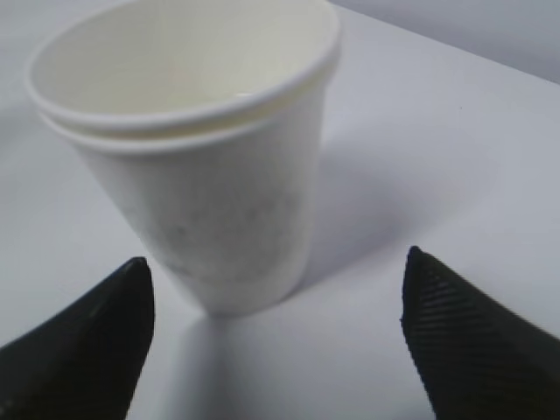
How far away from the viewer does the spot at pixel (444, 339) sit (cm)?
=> About 9.5 cm.
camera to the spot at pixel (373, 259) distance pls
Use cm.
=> Estimated at 15.9 cm.
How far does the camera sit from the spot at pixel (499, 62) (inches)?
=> 10.7 in, roughly.
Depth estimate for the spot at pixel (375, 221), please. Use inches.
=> The depth is 6.8 in.
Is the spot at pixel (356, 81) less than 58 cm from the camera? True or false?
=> true
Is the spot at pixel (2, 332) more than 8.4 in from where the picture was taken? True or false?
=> false
